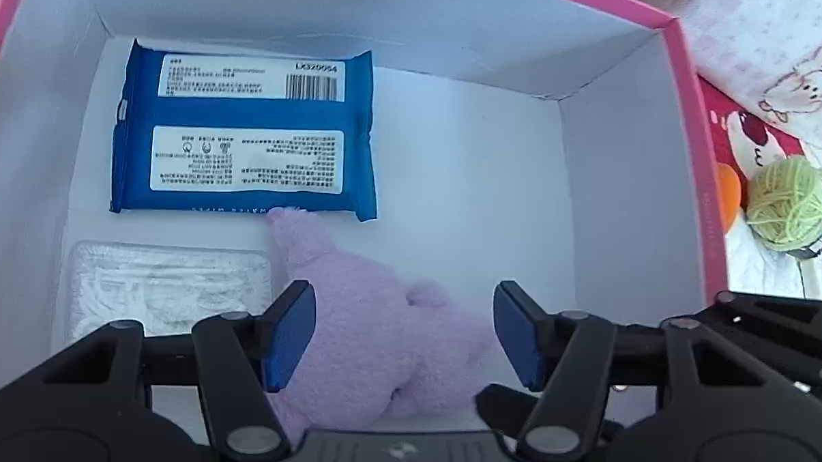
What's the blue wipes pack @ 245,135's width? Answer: Close to 7.3 centimetres.
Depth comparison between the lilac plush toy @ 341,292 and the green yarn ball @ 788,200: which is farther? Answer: The green yarn ball is the more distant one.
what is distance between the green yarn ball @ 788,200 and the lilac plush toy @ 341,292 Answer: I get 34.2 centimetres.
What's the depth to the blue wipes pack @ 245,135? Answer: Estimated at 22.6 centimetres.
